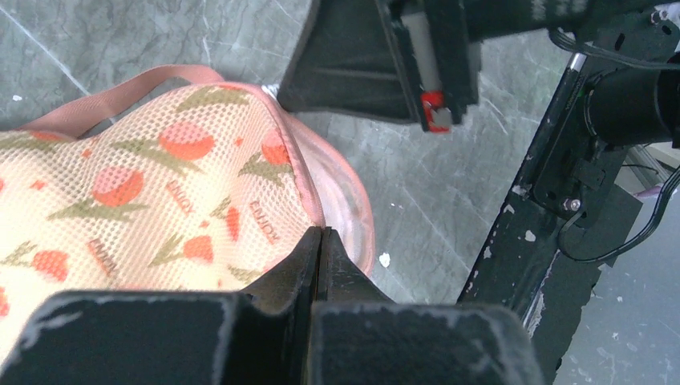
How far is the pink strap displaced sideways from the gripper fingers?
Left 16.5 centimeters.
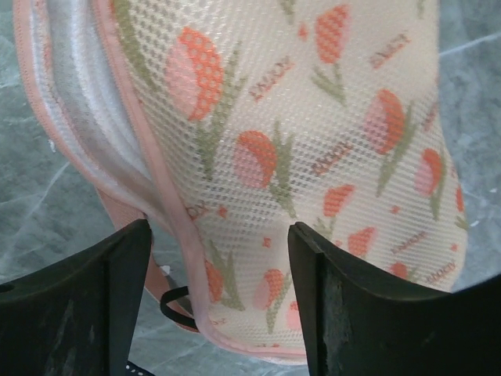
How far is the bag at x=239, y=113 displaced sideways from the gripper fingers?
Right 0.8 centimeters.
